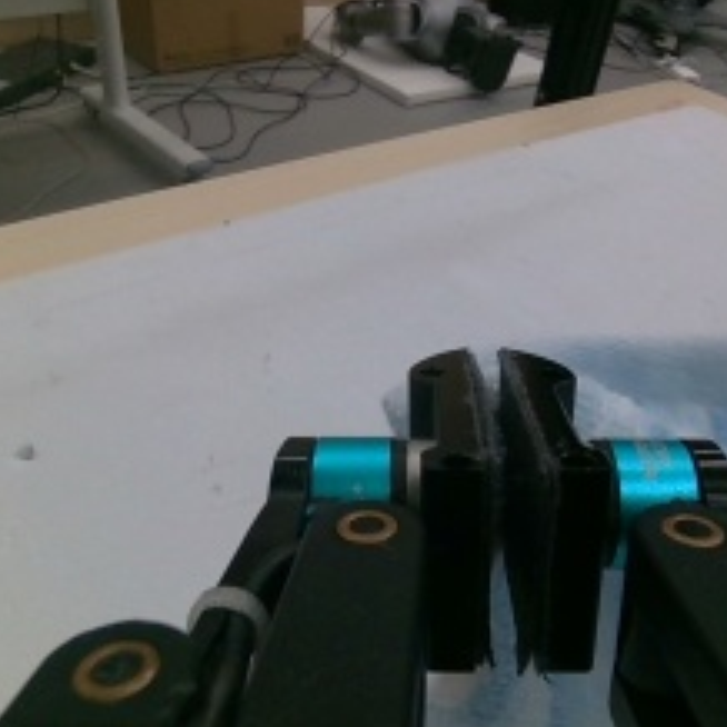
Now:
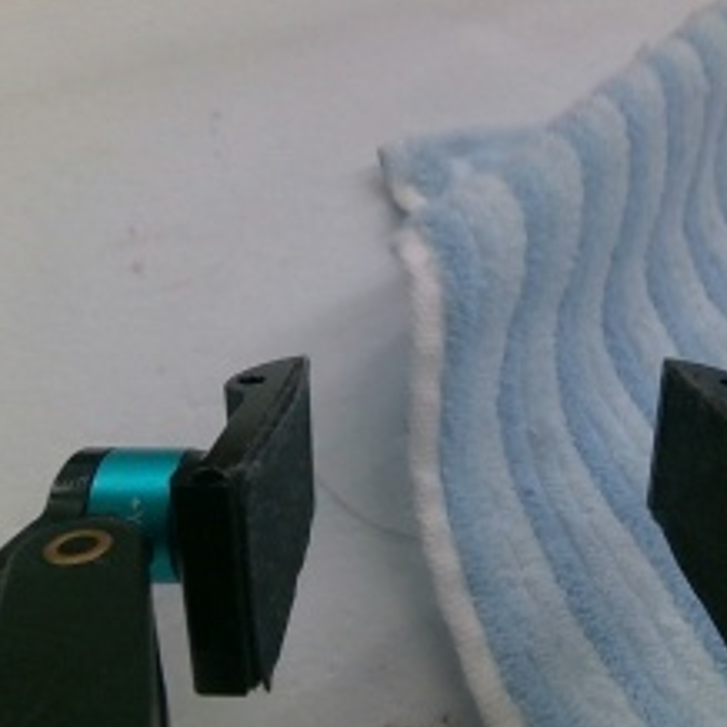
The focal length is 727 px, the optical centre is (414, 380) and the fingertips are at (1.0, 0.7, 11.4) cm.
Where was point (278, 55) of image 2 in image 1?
[310, 301]
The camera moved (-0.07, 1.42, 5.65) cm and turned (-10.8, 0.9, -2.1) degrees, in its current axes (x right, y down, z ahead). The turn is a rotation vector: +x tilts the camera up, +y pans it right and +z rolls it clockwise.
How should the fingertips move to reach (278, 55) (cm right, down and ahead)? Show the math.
Same point in image 1: (310, 301)
Lens distortion: small
Without the rotation = (310, 301) rotated by (10.8, -0.9, 2.1) degrees = (300, 153)
Parallax in y = 153 − 55 = 98 px
Pixels from centre = 153 − 380 = -227 px
Depth = (focal length × move down − pixels from centre × move ahead) ÷ parallax = (727 × 1.42 − (-227) × 5.65) ÷ 98 = (1032.34 − (-1282.55)) ÷ 98 = 2314.89 ÷ 98 = 23.6 cm
Right of the camera ≈ -4.4 cm
Down from the camera ≈ -10.7 cm
From the fingertips = (right, down, depth) − fingertips = (-4.4, -10.7, 23.6) − (1.0, 0.7, 11.4) = (-5.4, -11.4, 12.2) cm
Is that point where the fingertips would close? no
